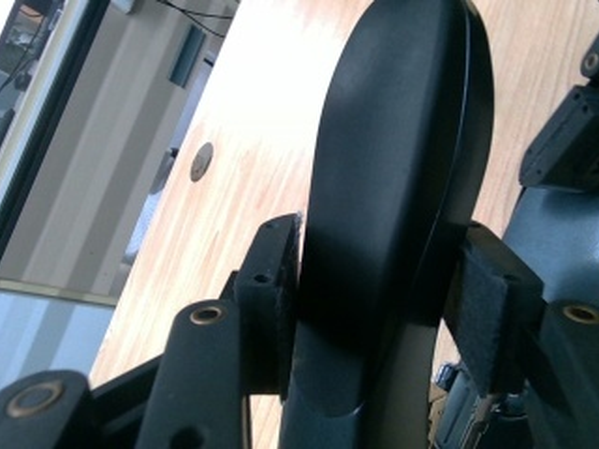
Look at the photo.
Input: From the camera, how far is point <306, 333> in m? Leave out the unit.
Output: 0.082
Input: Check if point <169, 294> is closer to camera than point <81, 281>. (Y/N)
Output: Y
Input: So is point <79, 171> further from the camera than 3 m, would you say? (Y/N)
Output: N
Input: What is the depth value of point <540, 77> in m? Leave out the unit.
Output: 0.195
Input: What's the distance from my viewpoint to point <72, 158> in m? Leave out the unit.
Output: 1.329
